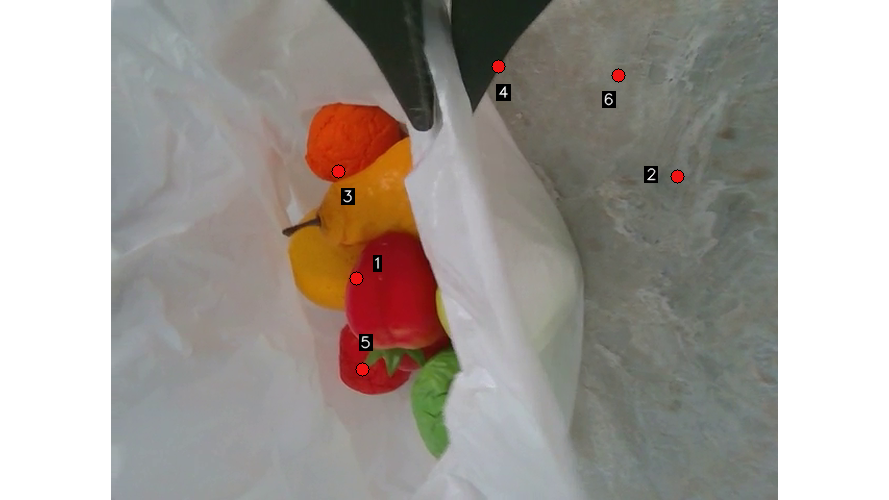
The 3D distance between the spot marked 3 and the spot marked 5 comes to 14.4 centimeters.
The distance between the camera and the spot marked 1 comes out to 21.7 centimeters.
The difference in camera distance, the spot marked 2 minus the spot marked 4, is 9.2 centimeters.
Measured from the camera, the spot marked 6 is 16.8 centimeters away.
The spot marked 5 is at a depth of 29.8 centimeters.
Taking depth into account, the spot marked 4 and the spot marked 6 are 12.2 centimeters apart.
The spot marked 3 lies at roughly 24.8 centimeters from the camera.
